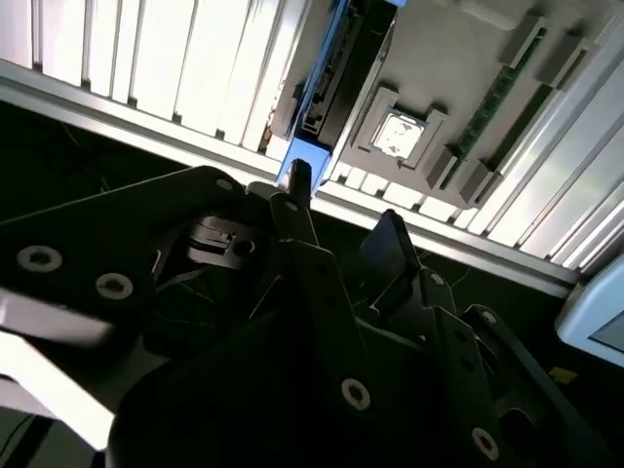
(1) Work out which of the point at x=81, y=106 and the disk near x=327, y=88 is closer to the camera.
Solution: disk near x=327, y=88
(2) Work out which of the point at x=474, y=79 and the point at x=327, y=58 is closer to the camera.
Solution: point at x=327, y=58
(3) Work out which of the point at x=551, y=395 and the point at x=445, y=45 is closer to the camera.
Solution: point at x=551, y=395
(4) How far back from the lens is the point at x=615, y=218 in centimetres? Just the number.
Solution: 37.9
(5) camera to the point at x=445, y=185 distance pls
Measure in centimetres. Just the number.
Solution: 33.1
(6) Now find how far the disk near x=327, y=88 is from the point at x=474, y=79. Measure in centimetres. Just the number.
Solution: 19.1
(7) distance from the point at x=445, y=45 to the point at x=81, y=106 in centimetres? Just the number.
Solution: 31.4
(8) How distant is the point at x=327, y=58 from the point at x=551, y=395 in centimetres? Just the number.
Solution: 14.9
